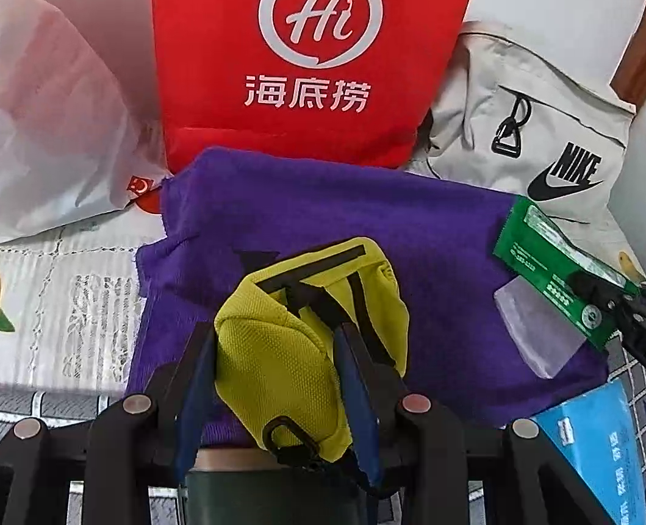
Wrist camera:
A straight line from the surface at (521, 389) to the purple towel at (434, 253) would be 0.137 meters long.
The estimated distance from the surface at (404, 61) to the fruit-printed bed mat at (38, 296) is 0.324 meters.
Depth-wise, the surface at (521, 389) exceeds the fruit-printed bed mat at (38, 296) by 0.041 meters.
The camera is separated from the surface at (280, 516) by 0.132 meters.
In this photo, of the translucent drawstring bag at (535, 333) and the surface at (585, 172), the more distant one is the surface at (585, 172).
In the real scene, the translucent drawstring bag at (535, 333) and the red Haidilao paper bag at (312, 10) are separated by 0.299 meters, point to point.
